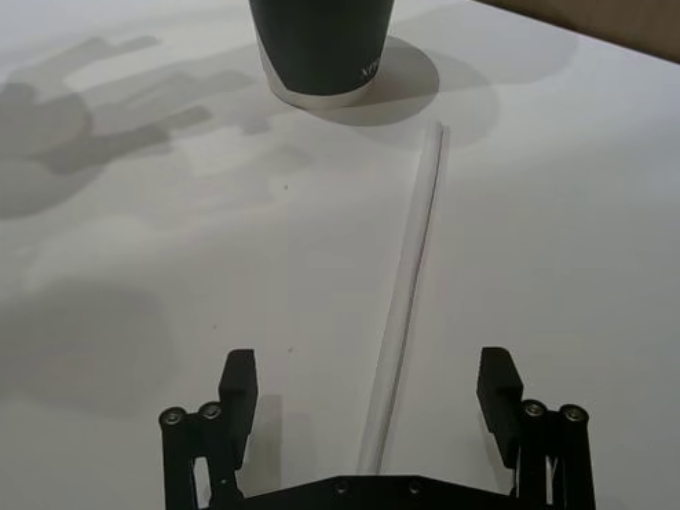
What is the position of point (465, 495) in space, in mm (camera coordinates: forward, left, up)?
(112, -26, -49)

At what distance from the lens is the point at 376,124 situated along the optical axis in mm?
291

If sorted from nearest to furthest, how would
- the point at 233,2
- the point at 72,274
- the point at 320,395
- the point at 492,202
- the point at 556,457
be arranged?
the point at 556,457 → the point at 320,395 → the point at 72,274 → the point at 492,202 → the point at 233,2

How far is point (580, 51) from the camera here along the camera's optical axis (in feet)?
1.117

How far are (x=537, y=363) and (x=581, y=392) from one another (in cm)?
1.8

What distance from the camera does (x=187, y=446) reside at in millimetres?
144

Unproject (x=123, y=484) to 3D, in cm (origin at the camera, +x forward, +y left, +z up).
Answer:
(17.6, 7.1, -7.5)

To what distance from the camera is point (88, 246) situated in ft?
0.769

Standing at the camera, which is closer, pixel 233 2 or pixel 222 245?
pixel 222 245

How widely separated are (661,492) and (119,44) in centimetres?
35.3

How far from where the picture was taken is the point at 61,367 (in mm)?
200

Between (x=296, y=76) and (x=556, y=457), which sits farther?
(x=296, y=76)

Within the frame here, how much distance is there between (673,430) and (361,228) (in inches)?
5.67

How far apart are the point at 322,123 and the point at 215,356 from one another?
144mm

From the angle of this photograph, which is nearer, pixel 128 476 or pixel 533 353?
pixel 128 476

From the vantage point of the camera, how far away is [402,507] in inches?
4.31

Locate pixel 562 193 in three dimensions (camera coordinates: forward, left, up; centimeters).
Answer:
(26.7, -11.0, 3.1)

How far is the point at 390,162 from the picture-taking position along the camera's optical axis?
0.274 m

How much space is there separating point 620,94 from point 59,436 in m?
0.332

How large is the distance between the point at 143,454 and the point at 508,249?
6.70 inches

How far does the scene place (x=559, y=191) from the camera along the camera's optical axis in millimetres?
268

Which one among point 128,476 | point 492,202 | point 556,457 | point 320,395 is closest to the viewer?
point 556,457

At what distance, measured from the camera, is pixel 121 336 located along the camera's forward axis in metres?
0.209
